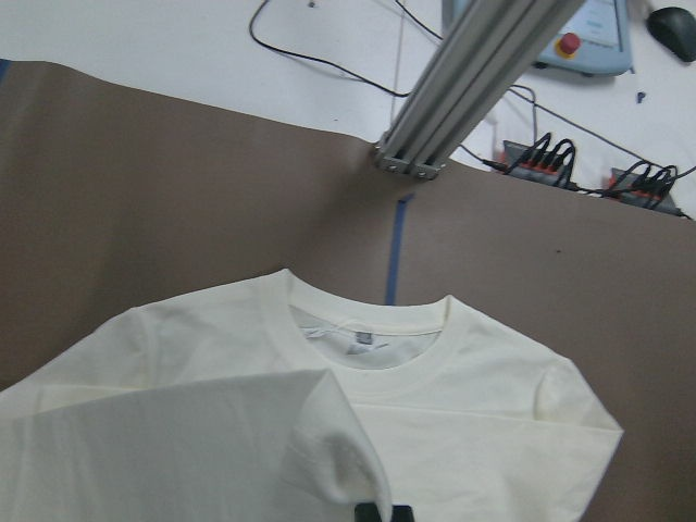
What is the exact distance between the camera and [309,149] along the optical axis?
20.23 inches

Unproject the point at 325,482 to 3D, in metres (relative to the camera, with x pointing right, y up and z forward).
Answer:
(-0.008, -0.078, 0.181)

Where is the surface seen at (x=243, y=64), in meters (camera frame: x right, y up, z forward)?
(-0.130, 0.247, 0.626)

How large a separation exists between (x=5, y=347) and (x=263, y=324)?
193 mm

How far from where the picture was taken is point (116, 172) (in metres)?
0.448

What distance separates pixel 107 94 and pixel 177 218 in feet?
0.473

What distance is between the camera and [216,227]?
456mm

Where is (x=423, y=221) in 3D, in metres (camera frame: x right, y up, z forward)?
(0.078, 0.044, 0.524)

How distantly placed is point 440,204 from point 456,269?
7.3 cm

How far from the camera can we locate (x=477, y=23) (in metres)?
0.384

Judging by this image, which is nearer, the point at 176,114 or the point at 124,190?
the point at 124,190

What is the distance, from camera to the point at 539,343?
511mm

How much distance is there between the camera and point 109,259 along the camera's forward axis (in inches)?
16.57

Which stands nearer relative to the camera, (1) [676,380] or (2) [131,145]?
(2) [131,145]

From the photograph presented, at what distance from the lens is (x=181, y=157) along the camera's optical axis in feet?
1.542

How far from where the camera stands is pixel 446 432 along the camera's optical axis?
434 mm

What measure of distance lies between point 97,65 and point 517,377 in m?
0.544

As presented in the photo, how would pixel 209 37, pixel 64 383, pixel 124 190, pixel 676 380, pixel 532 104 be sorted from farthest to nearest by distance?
pixel 532 104 → pixel 209 37 → pixel 676 380 → pixel 124 190 → pixel 64 383

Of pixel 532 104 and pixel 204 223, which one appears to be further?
pixel 532 104

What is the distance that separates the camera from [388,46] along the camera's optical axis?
721mm

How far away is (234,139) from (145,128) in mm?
81

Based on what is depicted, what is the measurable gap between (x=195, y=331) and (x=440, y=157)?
0.942 ft

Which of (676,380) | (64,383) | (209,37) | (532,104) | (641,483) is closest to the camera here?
(64,383)
